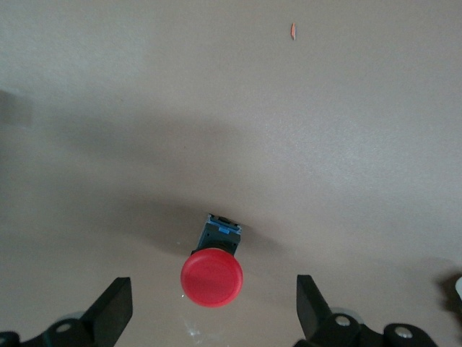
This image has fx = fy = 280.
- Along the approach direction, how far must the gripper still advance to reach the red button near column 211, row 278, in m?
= 0.005
